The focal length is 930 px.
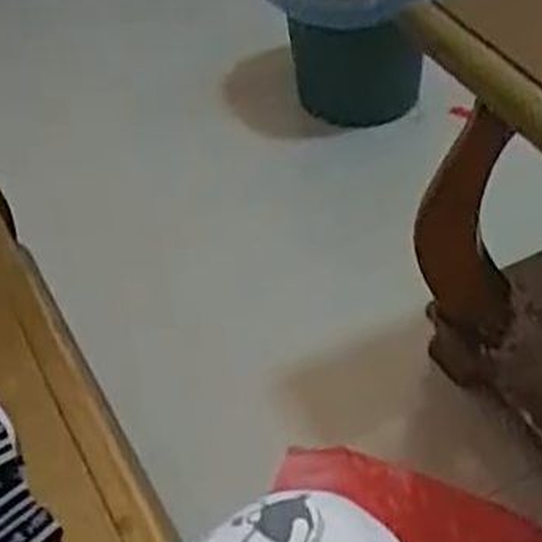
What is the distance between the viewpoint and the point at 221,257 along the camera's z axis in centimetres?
142.3

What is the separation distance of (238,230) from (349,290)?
0.187 metres

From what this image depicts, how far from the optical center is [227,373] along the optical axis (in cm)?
156.0

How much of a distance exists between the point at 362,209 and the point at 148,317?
0.427 metres

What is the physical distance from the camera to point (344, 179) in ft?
4.178

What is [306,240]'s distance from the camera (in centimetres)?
134.4

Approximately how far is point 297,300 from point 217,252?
0.457ft

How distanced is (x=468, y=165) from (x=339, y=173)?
40.3 cm

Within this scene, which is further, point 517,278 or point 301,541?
point 517,278

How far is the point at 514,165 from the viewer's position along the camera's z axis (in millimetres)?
1287

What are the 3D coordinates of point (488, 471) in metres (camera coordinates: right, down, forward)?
(0.247, 0.228, 1.032)

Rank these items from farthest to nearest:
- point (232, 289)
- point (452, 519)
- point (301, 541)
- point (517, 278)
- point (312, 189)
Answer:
point (232, 289) → point (312, 189) → point (517, 278) → point (452, 519) → point (301, 541)

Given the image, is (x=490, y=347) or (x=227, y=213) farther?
(x=227, y=213)

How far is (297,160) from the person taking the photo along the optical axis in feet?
4.188

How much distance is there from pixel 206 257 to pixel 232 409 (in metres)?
0.298

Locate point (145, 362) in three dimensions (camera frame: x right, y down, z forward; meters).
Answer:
(-0.204, 0.149, 1.540)

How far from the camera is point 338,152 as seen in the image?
1266 mm

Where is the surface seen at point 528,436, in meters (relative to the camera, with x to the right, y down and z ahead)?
(0.286, 0.184, 1.009)

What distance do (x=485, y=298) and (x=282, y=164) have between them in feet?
1.285

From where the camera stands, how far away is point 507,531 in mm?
724

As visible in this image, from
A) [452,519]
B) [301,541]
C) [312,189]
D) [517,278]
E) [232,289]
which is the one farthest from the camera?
[232,289]

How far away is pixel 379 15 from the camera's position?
51.42 inches

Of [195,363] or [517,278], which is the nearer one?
[517,278]
